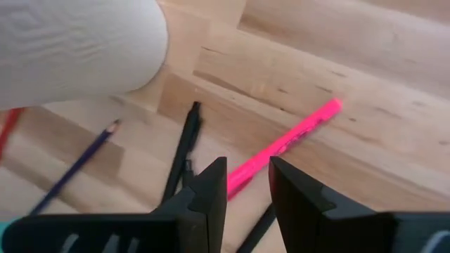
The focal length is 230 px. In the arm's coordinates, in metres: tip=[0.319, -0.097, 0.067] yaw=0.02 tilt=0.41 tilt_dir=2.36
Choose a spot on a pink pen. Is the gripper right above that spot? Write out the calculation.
Pink pen: pixel (284, 145)
Spot straight below the gripper: (269, 144)
Offset right in the picture ≈ 0.011 m
Offset up in the picture ≈ 0.000 m
Picture right, in the arm's axes = (cos(yaw), sin(yaw)) = (cos(0.02), sin(0.02)) = (1.000, 0.020)
Picture up, in the arm's axes = (-sin(yaw), cos(yaw)) = (-0.020, 1.000)
Move = offset right × picture right + offset up × picture up = 0.011 × (1.000, 0.020) + 0.000 × (-0.020, 1.000) = (0.011, 0.000) m
New position = tip + move = (0.319, -0.097) + (0.011, 0.000) = (0.330, -0.097) m
Length of the move = √(0.011² + 0.000²) = 0.011 m
Lined up (within 0.02 m)? 0.011 < 0.02, so yes
